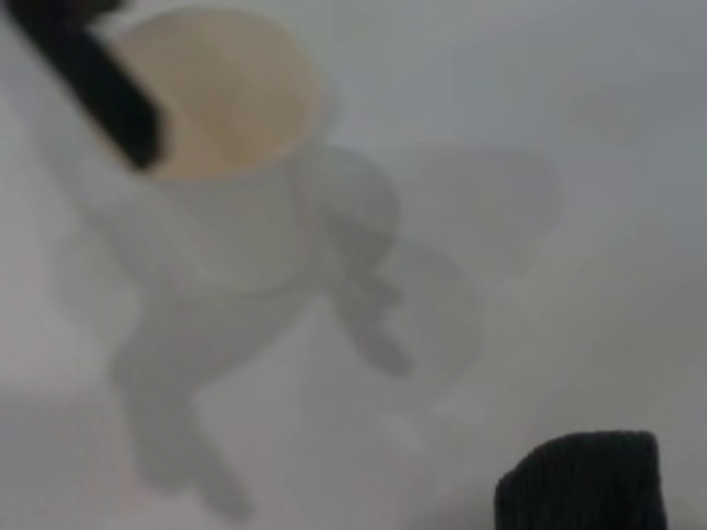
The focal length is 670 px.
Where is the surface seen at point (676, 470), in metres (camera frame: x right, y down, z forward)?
(0.105, 0.068, 0.225)

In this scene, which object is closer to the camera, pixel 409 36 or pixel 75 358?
pixel 75 358

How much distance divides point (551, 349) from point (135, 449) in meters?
0.153

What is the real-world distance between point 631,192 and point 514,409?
0.109m

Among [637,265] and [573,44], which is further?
[573,44]

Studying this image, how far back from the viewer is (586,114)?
11.93 inches

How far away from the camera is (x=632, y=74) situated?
314 mm

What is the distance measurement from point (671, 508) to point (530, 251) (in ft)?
0.340

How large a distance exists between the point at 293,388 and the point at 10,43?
23.8 cm

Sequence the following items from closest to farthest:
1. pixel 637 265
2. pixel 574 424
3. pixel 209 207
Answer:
pixel 209 207 → pixel 574 424 → pixel 637 265

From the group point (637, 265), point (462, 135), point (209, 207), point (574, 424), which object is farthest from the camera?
point (462, 135)

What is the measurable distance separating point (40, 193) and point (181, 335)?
9.7 centimetres

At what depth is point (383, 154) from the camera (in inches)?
11.65

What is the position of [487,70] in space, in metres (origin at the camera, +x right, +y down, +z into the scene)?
(0.060, -0.093, 0.319)

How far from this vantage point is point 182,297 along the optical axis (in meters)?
0.263

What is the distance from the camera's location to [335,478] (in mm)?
227

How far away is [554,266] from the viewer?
26.5 cm

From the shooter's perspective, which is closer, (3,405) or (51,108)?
(3,405)

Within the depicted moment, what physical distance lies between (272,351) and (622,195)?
6.21 inches

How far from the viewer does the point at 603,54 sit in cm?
32.1

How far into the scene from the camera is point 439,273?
0.870ft

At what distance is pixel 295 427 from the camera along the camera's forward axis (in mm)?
236

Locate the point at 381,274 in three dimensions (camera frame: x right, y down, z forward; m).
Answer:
(0.008, 0.003, 0.266)
